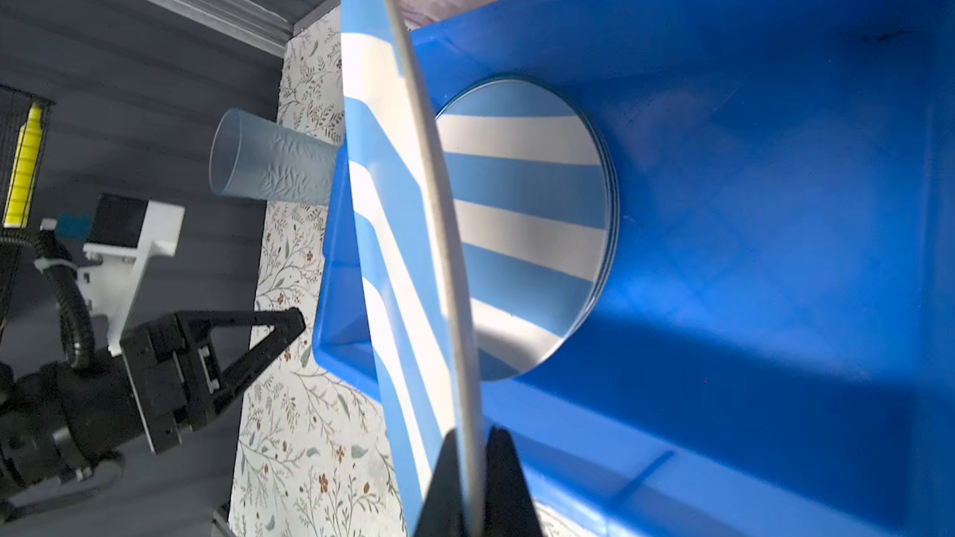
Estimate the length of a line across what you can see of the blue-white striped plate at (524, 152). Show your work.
Real size ≈ 17.4 cm
Opposite edges: (512, 77), (561, 344)
Apparent size = √((561 − 512)² + (344 − 77)²) = 271 px
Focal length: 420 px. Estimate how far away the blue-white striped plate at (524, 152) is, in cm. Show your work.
Distance from the camera = focal length × real size / apparent size = 420 × 17.4 / 271 = 27.0 cm
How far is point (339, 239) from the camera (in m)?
0.344
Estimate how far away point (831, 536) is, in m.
0.182
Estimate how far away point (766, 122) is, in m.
0.234
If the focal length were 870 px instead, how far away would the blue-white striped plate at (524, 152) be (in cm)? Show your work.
Distance from the camera = focal length × real size / apparent size = 870 × 17.4 / 271 = 55.9 cm
